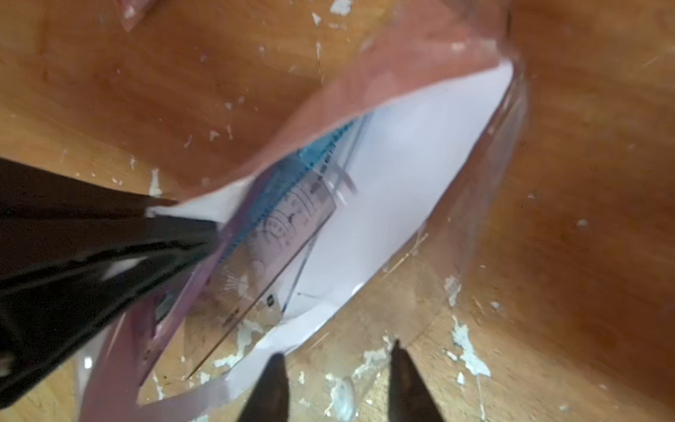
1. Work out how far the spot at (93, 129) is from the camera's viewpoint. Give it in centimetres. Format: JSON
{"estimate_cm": 24.9}
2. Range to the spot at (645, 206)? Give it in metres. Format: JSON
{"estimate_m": 0.127}
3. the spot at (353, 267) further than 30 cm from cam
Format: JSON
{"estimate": false}
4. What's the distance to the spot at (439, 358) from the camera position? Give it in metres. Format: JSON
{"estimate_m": 0.157}
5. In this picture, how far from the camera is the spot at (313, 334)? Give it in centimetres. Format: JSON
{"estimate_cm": 18.0}
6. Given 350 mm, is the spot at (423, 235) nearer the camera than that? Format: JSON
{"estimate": true}
